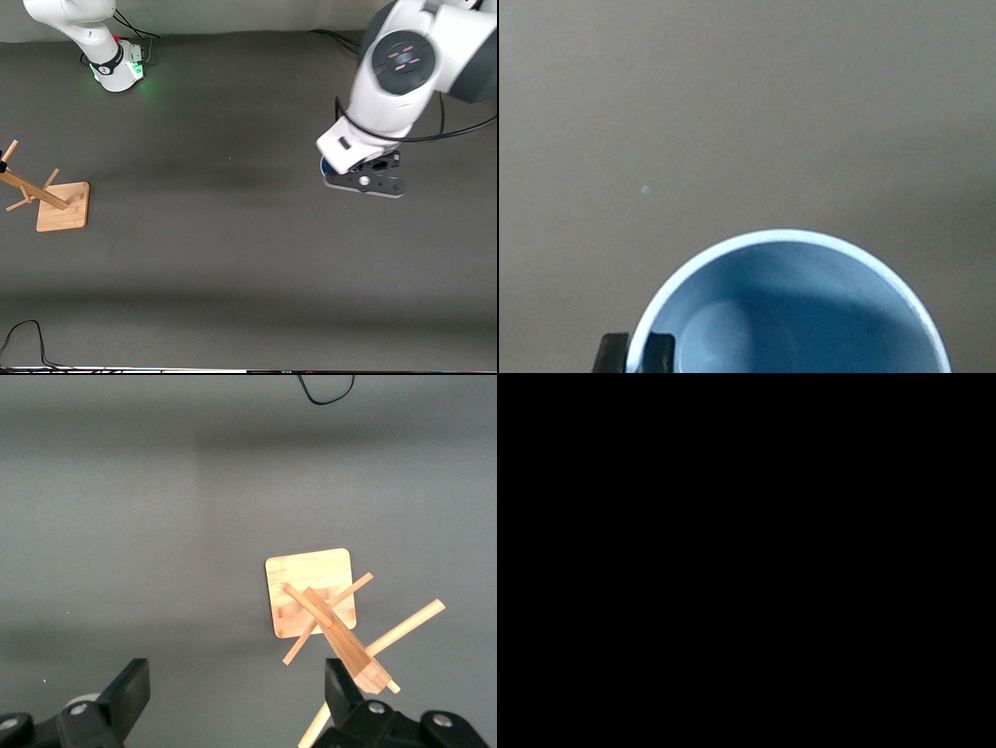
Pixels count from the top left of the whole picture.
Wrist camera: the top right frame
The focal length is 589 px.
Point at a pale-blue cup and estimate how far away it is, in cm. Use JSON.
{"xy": [793, 364], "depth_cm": 20.8}
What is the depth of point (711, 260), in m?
0.161
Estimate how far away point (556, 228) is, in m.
0.569
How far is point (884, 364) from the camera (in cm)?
16.9
